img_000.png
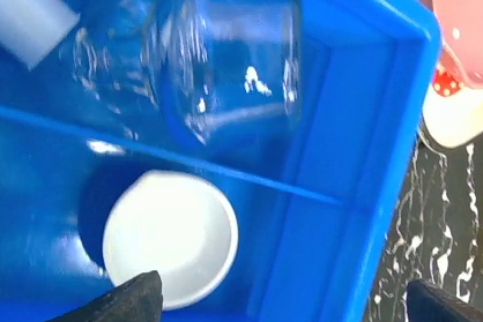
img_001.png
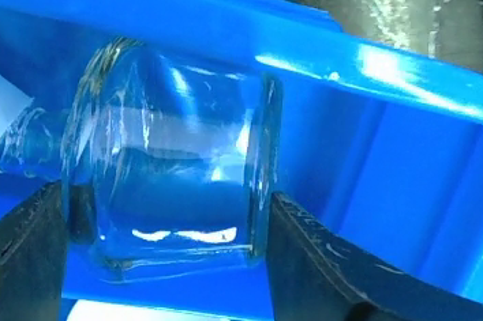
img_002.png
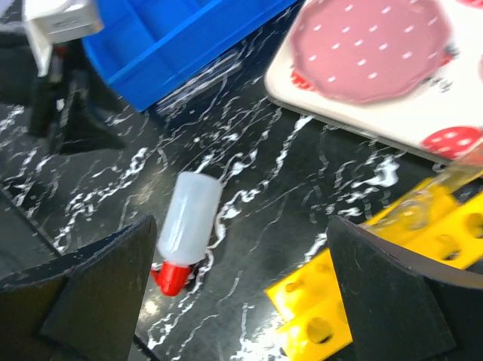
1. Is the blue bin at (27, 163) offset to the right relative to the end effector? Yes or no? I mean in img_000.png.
No
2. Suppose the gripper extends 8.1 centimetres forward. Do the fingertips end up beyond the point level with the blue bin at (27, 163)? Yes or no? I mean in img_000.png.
Yes
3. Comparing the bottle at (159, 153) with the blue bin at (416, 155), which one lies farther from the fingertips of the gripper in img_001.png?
The blue bin
